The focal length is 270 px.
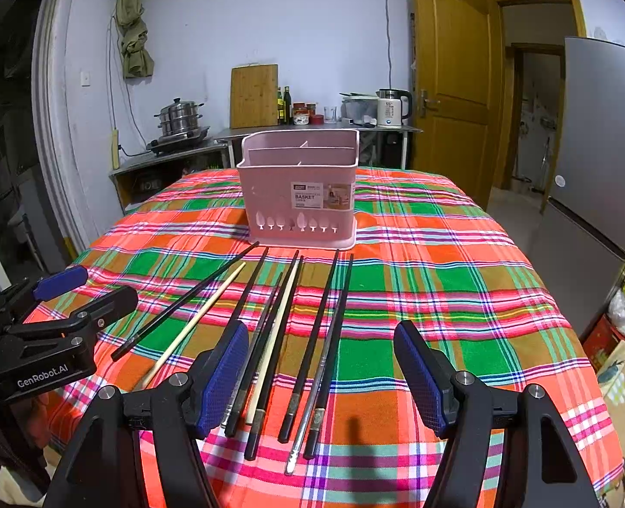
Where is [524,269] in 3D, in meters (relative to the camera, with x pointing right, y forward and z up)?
(0.275, 0.266, -0.020)

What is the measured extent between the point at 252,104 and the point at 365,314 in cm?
170.3

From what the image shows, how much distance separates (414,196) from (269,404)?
0.431m

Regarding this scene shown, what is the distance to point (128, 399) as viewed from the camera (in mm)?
63

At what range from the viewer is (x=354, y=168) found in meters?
0.286

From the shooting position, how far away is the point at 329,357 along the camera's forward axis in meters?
0.205

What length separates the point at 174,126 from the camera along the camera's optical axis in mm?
1261

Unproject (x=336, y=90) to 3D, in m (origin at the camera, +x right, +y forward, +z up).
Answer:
(0.160, 1.585, 1.128)

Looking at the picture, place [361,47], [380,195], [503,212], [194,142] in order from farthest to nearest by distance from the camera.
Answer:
[503,212], [361,47], [194,142], [380,195]

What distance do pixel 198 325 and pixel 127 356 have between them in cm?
8.4

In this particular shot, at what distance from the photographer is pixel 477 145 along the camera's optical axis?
1.585 metres

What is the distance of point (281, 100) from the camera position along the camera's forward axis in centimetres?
154.5

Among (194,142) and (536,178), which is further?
(536,178)

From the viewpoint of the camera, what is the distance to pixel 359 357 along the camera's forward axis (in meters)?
0.203

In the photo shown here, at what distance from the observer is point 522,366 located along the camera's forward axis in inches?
6.45

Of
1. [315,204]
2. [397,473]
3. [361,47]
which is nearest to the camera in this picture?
[397,473]

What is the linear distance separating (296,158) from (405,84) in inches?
73.03

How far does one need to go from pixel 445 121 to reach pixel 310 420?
185.5 cm

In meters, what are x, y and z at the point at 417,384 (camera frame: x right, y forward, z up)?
(0.038, 0.083, -0.047)

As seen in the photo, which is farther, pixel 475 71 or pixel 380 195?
pixel 475 71

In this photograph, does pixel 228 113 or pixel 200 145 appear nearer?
pixel 200 145

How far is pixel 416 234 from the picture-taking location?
35.7 centimetres

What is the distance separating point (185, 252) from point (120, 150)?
145.8cm
